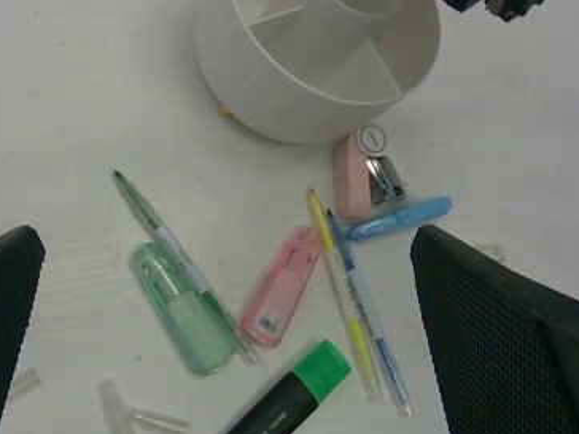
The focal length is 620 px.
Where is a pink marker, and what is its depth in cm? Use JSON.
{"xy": [280, 283], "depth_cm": 39.5}
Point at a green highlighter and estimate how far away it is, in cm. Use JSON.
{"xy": [275, 415], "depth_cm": 36.1}
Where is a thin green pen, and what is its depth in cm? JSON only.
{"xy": [151, 231], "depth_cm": 38.4}
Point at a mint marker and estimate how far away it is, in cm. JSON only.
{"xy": [182, 309], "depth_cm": 36.5}
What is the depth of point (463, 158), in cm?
50.1
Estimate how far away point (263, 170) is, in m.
0.43
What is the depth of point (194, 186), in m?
0.41
